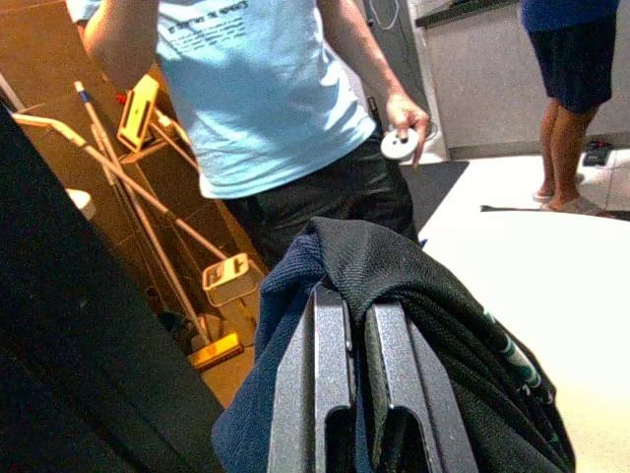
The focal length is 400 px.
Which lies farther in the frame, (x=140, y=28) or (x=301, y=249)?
(x=140, y=28)

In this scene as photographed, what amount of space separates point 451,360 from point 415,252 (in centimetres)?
3.2

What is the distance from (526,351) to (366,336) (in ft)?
0.200

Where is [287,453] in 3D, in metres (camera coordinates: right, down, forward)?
(-0.004, 0.036, 0.064)

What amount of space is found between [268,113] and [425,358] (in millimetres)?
683

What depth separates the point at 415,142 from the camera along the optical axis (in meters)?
0.766

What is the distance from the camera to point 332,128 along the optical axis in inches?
29.87

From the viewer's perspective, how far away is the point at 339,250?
0.368 ft

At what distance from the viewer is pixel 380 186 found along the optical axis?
0.825m

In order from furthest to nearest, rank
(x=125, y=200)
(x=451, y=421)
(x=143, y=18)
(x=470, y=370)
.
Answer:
1. (x=125, y=200)
2. (x=143, y=18)
3. (x=470, y=370)
4. (x=451, y=421)

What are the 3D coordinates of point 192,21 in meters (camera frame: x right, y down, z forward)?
(-0.193, -0.334, 0.631)

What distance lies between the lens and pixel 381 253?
0.358 feet

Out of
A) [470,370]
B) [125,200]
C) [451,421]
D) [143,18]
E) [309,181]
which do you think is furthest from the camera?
[125,200]

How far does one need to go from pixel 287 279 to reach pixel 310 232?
0.069 feet

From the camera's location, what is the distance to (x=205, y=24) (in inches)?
24.92

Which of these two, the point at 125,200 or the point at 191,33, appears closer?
the point at 191,33

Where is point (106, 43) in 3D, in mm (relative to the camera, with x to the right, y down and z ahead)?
(-303, -274, 580)

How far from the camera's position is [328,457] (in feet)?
0.221

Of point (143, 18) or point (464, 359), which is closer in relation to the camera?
point (464, 359)

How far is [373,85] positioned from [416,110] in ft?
0.347

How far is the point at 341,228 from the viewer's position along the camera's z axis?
5.04 inches

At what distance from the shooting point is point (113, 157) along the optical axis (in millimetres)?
1493
